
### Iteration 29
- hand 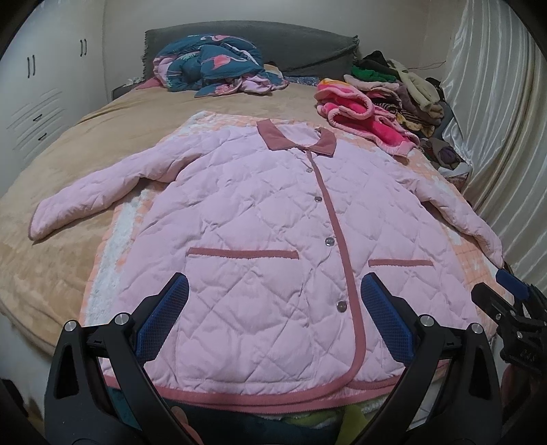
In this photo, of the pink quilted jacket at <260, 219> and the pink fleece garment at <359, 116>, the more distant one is the pink fleece garment.
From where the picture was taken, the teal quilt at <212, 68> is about 96 cm away.

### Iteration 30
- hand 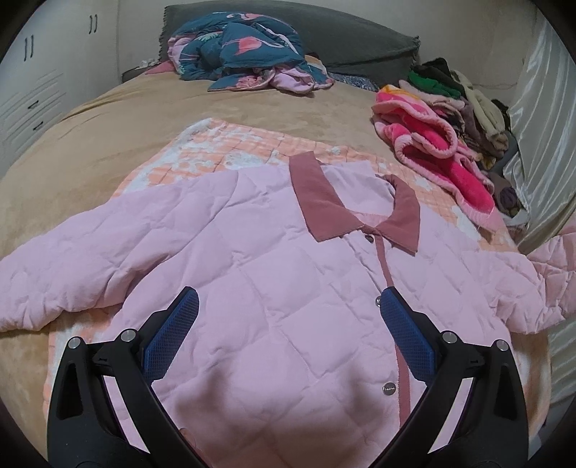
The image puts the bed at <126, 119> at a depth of 51 cm.
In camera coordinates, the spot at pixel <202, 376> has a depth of 14 cm.
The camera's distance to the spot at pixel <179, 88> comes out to 76 cm.
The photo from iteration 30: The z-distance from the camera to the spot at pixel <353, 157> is 47 cm.

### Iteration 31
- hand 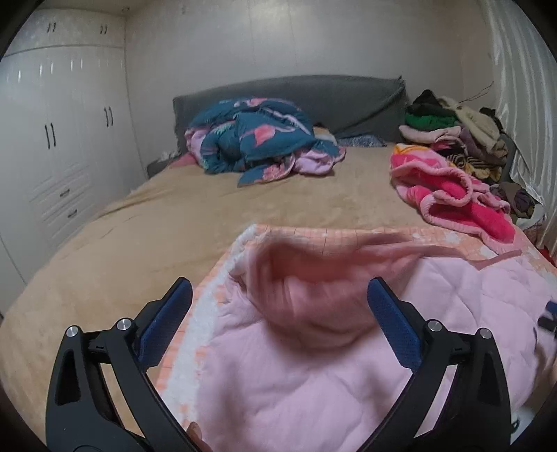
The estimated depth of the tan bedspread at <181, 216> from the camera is 74 cm.
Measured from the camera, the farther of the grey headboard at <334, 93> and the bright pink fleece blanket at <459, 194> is the grey headboard.
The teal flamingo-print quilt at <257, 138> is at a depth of 95 cm.
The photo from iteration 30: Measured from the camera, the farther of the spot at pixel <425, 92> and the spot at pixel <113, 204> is the spot at pixel <425, 92>.
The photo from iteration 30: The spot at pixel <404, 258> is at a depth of 28 cm.
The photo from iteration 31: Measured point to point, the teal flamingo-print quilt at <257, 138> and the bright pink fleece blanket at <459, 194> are 86 cm apart.
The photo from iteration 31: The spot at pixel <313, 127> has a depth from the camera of 162 cm.
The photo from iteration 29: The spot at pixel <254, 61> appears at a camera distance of 109 cm.
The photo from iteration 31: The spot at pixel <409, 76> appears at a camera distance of 142 cm.
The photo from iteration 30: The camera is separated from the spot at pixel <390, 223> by 31 cm.
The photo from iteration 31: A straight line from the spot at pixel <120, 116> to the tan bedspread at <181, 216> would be 211 cm long.
